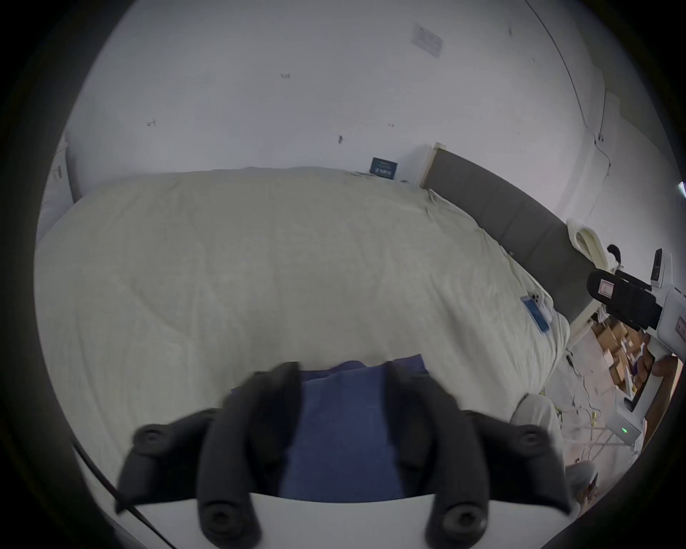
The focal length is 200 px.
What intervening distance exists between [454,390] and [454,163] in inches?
44.09

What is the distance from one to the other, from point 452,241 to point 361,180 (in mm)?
536

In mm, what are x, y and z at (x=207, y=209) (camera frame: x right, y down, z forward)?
(-370, -178, 451)

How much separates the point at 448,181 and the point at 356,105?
64.7 cm

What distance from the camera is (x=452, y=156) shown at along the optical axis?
915mm

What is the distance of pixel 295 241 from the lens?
0.43 metres

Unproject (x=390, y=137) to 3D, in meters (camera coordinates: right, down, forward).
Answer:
(0.271, -0.794, 0.979)

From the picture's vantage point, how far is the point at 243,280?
32.0 centimetres

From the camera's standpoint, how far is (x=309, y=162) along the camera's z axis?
0.95 m

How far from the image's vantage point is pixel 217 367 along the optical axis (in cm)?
20.9

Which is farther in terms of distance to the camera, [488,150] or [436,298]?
[488,150]

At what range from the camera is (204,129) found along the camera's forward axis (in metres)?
0.63

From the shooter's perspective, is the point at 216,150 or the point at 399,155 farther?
the point at 399,155

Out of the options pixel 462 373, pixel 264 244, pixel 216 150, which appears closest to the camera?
pixel 462 373

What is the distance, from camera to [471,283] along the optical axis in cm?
49.5

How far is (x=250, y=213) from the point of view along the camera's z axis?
1.575 ft

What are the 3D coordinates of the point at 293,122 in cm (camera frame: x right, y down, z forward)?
(-24.0, -73.3, 77.1)

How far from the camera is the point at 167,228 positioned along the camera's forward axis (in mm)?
355

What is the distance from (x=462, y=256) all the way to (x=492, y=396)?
1.466ft

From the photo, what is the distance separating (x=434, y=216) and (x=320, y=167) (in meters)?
0.64

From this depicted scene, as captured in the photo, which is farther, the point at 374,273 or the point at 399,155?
the point at 399,155

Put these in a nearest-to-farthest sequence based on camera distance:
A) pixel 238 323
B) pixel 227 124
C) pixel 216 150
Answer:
pixel 238 323, pixel 227 124, pixel 216 150

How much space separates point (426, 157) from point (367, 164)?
0.44 metres
